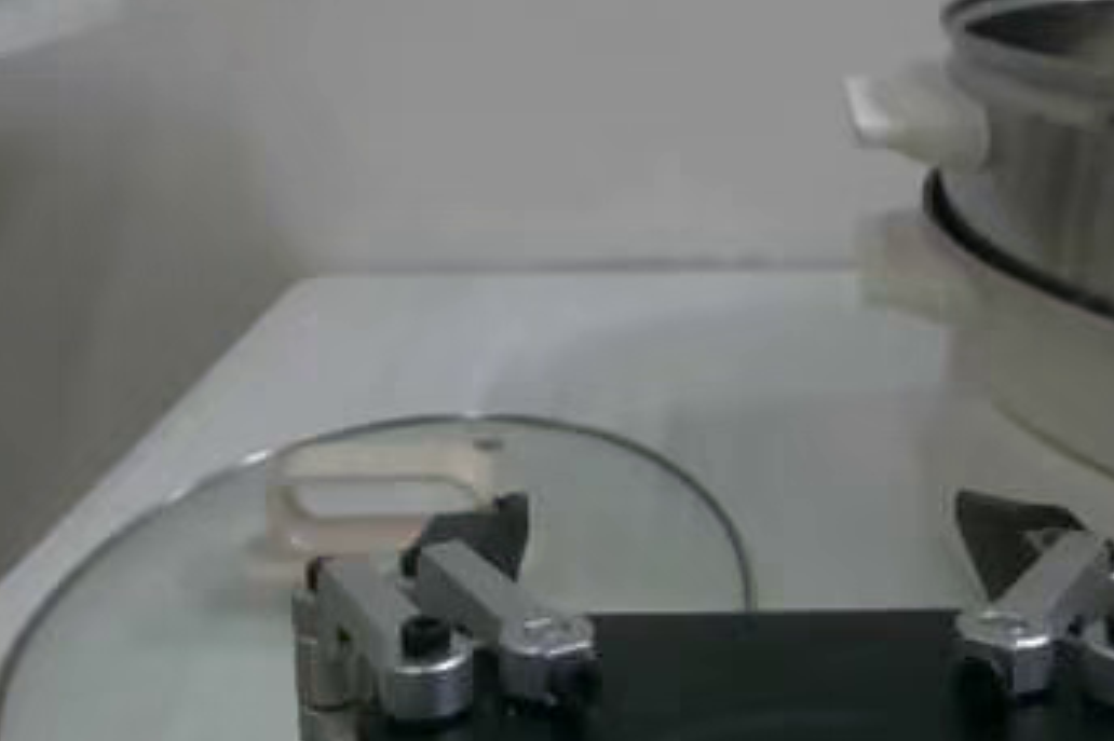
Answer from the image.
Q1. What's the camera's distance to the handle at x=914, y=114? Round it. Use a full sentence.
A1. The distance from the camera to the handle at x=914, y=114 is 37 centimetres.

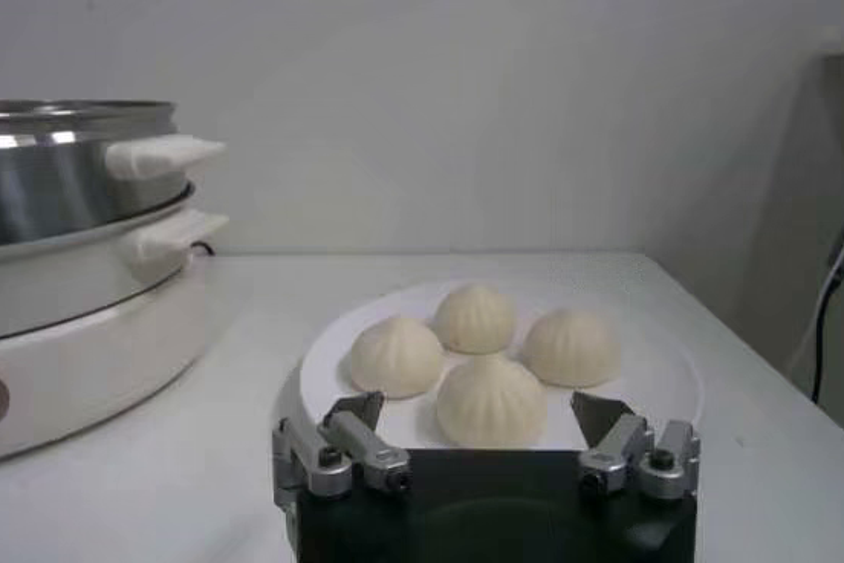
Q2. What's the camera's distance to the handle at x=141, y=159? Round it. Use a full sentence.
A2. The distance from the camera to the handle at x=141, y=159 is 33 centimetres.

